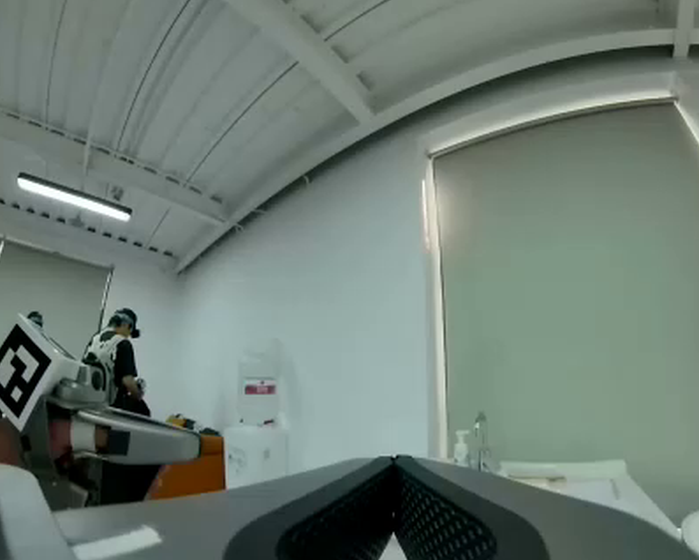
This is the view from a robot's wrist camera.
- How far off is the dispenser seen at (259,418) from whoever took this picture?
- 1.508 meters
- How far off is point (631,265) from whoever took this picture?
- 0.757 meters
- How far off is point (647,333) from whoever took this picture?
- 0.639 meters
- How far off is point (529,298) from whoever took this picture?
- 1.012 meters
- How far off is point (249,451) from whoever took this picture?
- 1.324 meters
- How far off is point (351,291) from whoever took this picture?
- 1.507 meters
